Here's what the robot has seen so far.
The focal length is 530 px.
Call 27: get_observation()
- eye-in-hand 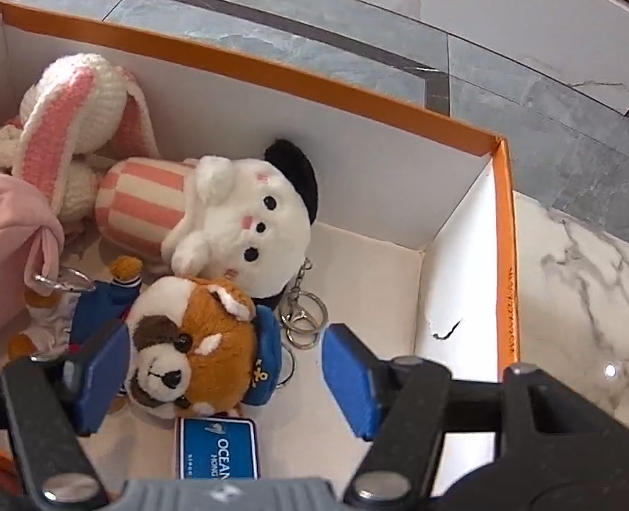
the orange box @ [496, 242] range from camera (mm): 242
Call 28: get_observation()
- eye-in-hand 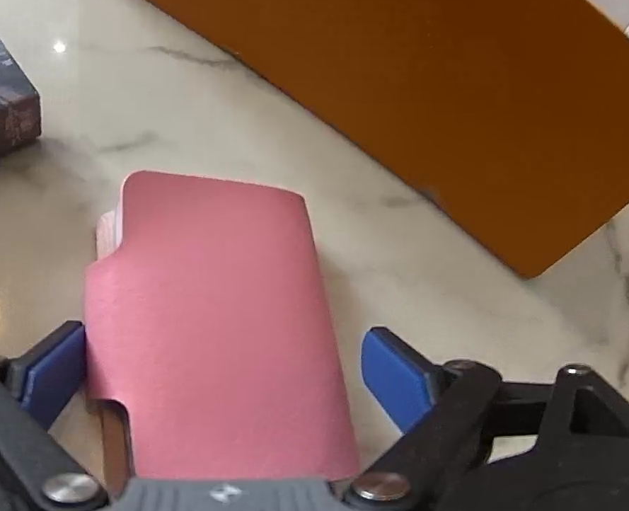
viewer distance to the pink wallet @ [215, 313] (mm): 133
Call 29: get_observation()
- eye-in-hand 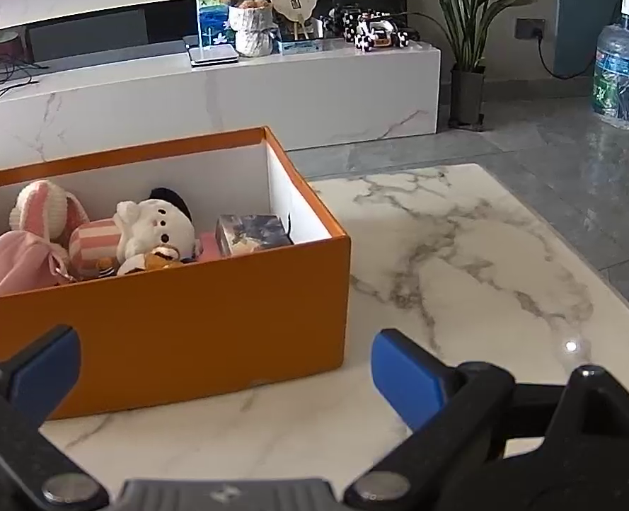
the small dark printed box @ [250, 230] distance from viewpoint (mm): 459
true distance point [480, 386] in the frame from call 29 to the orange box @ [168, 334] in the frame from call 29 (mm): 265
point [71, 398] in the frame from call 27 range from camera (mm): 87
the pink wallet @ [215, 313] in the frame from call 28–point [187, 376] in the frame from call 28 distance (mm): 18
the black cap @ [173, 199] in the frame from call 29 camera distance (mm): 477
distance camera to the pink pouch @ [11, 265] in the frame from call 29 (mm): 333
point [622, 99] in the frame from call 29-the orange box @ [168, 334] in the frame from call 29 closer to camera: orange box @ [168, 334] in the frame from call 29
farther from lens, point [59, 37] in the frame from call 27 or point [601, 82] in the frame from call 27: point [601, 82] in the frame from call 27
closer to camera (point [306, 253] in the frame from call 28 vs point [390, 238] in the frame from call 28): point [306, 253] in the frame from call 28
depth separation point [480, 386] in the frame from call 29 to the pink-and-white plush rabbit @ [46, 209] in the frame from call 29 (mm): 318
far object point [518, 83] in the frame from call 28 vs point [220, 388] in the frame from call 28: point [518, 83] in the frame from call 28
